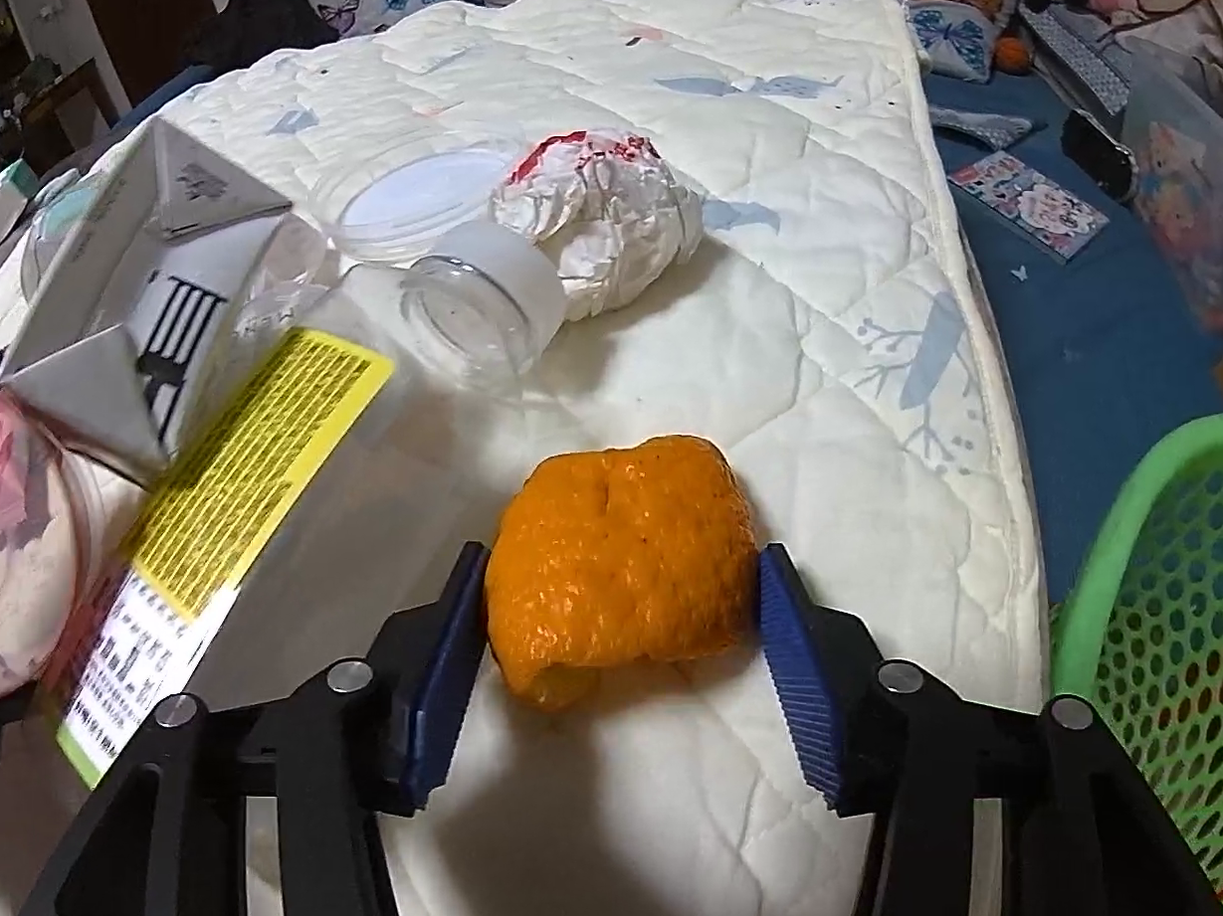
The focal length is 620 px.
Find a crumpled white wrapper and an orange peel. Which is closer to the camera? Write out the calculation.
Crumpled white wrapper: pixel (609, 219), depth ≈ 15.6 cm
Orange peel: pixel (619, 557), depth ≈ 10.2 cm
Compare the depths: 10.2 < 15.6
Closer: orange peel
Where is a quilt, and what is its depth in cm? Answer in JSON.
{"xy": [669, 60], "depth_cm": 30.9}
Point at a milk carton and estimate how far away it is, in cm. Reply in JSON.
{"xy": [151, 259], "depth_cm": 9.0}
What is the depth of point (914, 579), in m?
0.119
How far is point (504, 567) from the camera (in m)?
0.107
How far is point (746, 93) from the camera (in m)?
0.270
